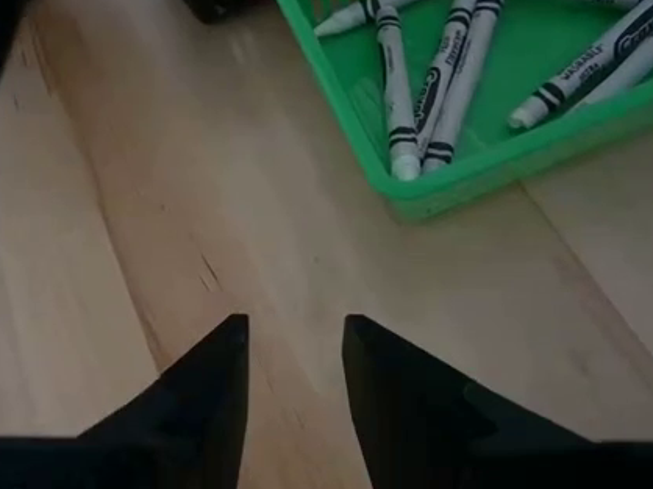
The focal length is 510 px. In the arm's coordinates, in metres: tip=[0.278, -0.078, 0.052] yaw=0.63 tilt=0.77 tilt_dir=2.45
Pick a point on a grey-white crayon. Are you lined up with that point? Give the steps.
Grey-white crayon: at (371, 3)
Spot straight below the gripper: (331, 380)
Gap right in the image: about 0.025 m
Gap up in the image: about 0.135 m
Image right, in the arm's axes = (cos(yaw), sin(yaw)) = (cos(0.63), sin(0.63)) = (0.808, 0.589)
Image up, in the arm's axes = (-sin(yaw), cos(yaw)) = (-0.589, 0.808)
Move = gap right * image right + gap up * image up = 0.025 * (0.808, 0.589) + 0.135 * (-0.589, 0.808) = (-0.059, 0.124) m
New position = tip + move = (0.278, -0.078) + (-0.059, 0.124) = (0.219, 0.046) m
Length of the move = sqrt((-0.059)^2 + 0.124^2) = 0.137 m
Lined up (within 0.02 m)? 0.137 >= 0.02, so no
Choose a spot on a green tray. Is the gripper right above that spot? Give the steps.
Green tray: at (549, 28)
Spot straight below the gripper: (331, 380)
Gap right in the image: about 0.086 m
Gap up in the image: about 0.118 m
Image right, in the arm's axes = (cos(yaw), sin(yaw)) = (cos(0.63), sin(0.63)) = (0.808, 0.589)
Image up, in the arm's axes = (-sin(yaw), cos(yaw)) = (-0.589, 0.808)
Move = gap right * image right + gap up * image up = 0.086 * (0.808, 0.589) + 0.118 * (-0.589, 0.808) = (0.000, 0.146) m
New position = tip + move = (0.278, -0.078) + (0.000, 0.146) = (0.278, 0.068) m
Length of the move = sqrt(0.000^2 + 0.146^2) = 0.146 m
Lined up (within 0.02 m)? 0.146 >= 0.02, so no
